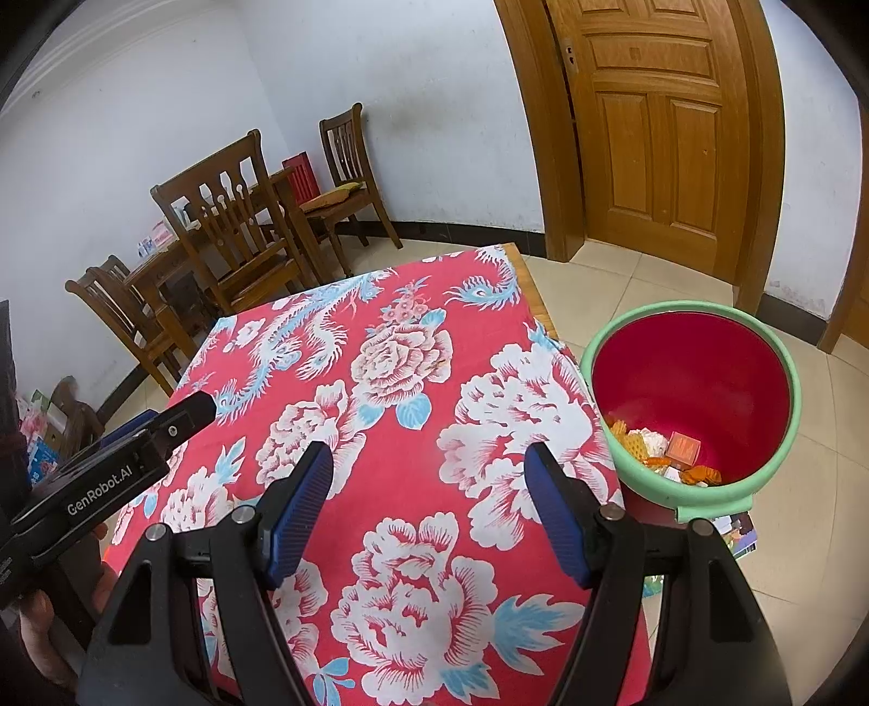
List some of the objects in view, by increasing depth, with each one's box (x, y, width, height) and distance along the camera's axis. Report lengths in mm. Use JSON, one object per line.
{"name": "red floral tablecloth", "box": [106, 246, 515, 460], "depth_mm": 183}
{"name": "orange box", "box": [665, 432, 36, 35], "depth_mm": 370}
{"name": "wooden dining table", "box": [124, 170, 433, 191], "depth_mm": 922}
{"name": "wooden chair", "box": [150, 130, 166, 185], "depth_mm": 1061}
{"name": "wooden chair", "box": [300, 102, 103, 147], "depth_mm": 1593}
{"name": "yellow seat cushion", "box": [300, 182, 63, 31], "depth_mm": 1625}

